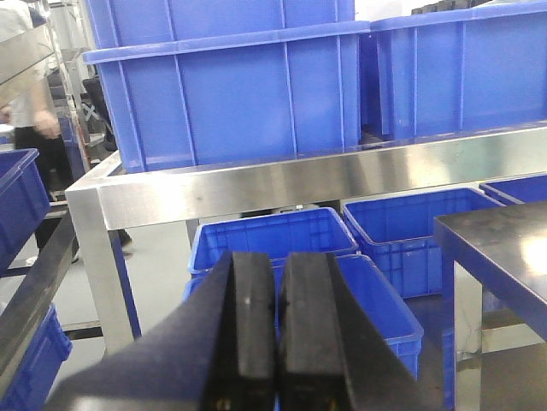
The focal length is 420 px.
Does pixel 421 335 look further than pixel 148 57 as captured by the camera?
Yes

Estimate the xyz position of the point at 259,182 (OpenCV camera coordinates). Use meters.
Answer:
(-0.008, -0.004, 0.522)

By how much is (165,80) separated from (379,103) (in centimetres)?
29.8

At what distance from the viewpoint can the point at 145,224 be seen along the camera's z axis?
52.2 centimetres

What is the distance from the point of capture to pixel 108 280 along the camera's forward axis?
536 millimetres

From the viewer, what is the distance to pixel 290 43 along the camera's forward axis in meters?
0.525

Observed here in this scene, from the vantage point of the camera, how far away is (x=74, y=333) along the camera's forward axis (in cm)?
128.4

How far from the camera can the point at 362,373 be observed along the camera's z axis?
0.070 m

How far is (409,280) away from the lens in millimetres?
1081

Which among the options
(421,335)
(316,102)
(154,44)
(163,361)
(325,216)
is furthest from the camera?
(325,216)

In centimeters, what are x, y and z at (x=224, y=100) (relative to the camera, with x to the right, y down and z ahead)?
(-5.3, -11.0, 54.4)

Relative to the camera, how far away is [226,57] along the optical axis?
1.727 feet

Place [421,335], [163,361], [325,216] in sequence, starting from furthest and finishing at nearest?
[325,216] → [421,335] → [163,361]

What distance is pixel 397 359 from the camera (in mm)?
77

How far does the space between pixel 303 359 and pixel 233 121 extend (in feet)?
1.616

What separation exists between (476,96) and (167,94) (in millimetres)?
418

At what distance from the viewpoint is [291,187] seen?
0.527m

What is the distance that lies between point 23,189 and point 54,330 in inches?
15.15

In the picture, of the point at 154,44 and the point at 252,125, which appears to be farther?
the point at 252,125

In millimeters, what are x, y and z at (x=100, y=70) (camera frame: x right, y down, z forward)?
(-207, -144, 530)

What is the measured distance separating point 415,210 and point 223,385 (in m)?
1.363

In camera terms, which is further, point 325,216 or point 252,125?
point 325,216

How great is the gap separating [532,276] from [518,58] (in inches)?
12.98
